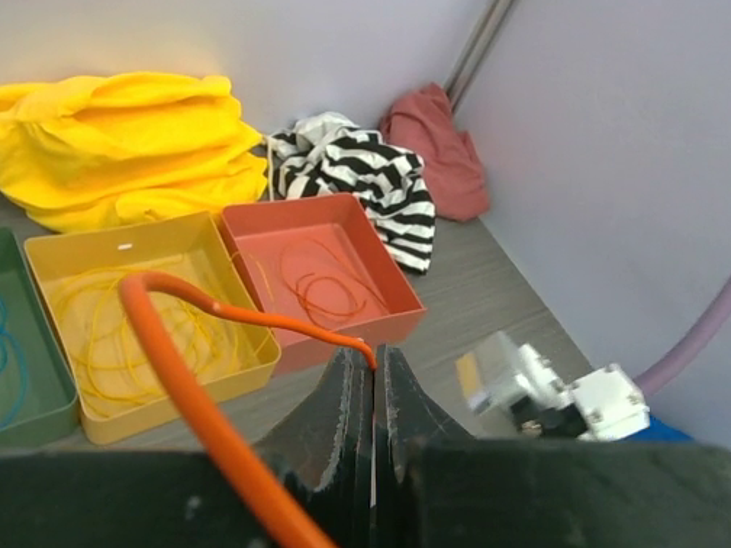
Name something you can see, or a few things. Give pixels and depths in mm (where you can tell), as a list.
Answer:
- green tray [6, 431]: 442 mm
- orange strand [202, 406]
- yellow tray [124, 239]: 599 mm

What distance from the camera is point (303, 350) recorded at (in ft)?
1.931

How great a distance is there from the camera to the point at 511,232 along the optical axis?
0.911 metres

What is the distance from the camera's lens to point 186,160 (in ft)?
2.134

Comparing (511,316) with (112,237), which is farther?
(511,316)

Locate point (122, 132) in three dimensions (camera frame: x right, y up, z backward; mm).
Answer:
(-251, 146, -597)

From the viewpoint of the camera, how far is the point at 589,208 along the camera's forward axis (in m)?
0.796

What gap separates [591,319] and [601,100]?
1.015ft

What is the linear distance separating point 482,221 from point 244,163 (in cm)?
39.6

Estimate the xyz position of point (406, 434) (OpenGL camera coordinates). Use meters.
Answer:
(0.006, -0.024, -0.083)

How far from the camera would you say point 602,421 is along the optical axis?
0.186 meters

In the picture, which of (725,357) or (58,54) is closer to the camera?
(58,54)

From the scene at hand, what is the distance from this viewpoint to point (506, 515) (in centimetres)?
3.1

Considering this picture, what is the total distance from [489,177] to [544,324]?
0.889 ft

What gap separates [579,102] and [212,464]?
0.840 metres

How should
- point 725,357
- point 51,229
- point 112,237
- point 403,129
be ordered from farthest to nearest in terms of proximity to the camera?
point 403,129 → point 725,357 → point 51,229 → point 112,237

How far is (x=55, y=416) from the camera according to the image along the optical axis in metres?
0.464

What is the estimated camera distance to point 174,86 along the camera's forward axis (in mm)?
634
